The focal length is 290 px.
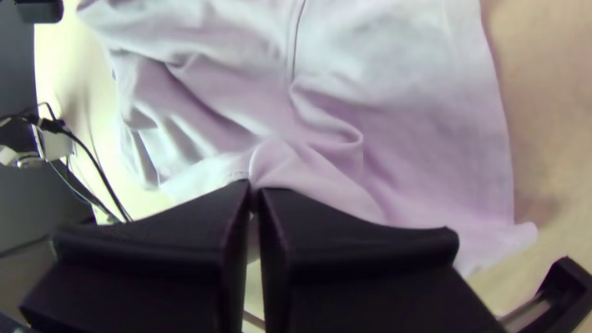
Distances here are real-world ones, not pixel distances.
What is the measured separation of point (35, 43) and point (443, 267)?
2.636 feet

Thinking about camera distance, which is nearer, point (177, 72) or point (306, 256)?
point (306, 256)

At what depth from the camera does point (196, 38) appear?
14.9 cm

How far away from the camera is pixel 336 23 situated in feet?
0.419

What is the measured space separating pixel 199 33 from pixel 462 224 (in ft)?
0.635

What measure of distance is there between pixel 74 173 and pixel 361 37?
21.88 inches

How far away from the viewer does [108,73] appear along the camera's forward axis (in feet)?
0.873

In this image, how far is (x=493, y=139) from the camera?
125 millimetres

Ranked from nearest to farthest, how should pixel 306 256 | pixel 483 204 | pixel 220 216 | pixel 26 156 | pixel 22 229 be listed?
pixel 306 256 → pixel 220 216 → pixel 483 204 → pixel 26 156 → pixel 22 229

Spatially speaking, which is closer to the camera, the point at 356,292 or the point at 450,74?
the point at 356,292

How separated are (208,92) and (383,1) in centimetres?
10.7

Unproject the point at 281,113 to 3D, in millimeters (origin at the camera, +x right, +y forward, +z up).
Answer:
(-7, 151, 28)

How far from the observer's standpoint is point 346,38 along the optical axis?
0.132 m

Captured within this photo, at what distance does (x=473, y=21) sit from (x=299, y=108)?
10.4cm

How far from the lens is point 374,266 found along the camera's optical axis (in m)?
0.042

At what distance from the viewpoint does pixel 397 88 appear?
139 millimetres

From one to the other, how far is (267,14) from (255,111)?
0.175ft

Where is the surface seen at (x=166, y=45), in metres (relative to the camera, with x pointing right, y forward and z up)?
(-0.080, 0.155, 0.074)

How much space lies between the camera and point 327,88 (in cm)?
14.6

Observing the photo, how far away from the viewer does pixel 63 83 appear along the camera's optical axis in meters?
0.358

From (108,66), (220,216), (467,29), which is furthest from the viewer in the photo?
(108,66)

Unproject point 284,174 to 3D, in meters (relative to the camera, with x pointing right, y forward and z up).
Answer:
(-0.004, 0.098, -0.003)

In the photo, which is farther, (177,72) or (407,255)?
(177,72)
